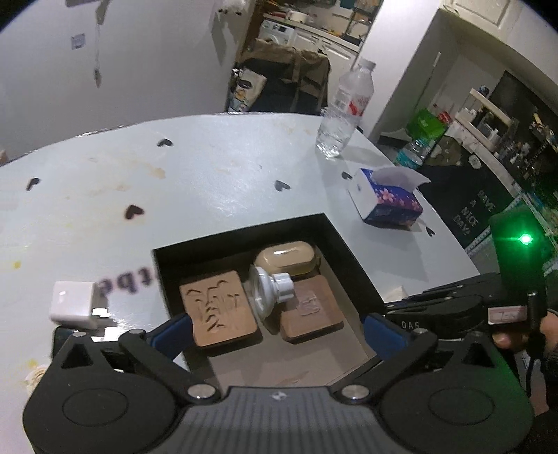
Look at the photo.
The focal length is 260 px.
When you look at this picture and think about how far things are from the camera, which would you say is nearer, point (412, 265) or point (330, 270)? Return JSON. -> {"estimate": "point (330, 270)"}
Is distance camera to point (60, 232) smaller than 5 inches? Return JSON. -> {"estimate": false}
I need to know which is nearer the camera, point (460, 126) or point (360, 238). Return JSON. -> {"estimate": "point (360, 238)"}
